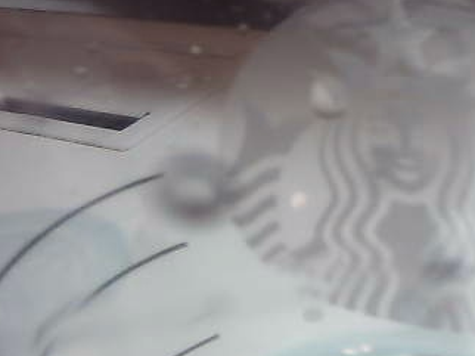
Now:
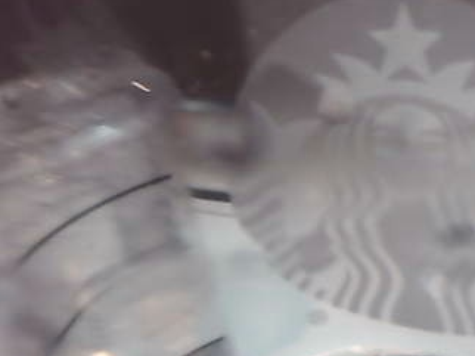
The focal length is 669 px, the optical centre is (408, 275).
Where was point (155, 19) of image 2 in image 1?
out of view
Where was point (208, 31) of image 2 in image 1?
out of view
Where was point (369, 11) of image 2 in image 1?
out of view
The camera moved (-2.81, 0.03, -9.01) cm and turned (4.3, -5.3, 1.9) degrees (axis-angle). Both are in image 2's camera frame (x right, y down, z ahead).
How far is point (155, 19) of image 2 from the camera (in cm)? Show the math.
Match in image 1: out of view, so can't triangulate
Estimated depth ≈ 37.5 cm
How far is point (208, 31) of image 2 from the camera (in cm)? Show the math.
Match in image 1: out of view, so can't triangulate
Estimated depth ≈ 37.4 cm
